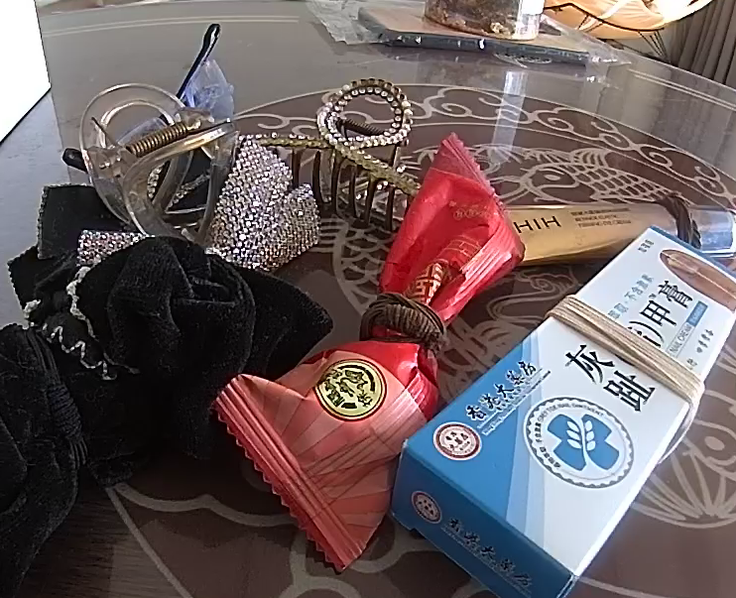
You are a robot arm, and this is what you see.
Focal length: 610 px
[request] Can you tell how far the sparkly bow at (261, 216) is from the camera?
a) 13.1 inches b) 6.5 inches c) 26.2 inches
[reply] b) 6.5 inches
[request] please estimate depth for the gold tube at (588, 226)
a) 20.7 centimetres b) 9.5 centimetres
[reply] a) 20.7 centimetres
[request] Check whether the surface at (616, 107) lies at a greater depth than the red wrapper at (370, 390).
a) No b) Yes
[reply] b) Yes
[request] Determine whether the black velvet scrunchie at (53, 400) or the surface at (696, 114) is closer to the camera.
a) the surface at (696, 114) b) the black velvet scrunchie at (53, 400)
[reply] b) the black velvet scrunchie at (53, 400)
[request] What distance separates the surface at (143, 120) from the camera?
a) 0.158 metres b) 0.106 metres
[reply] a) 0.158 metres
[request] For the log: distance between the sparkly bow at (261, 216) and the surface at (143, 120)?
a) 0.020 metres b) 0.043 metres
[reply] b) 0.043 metres
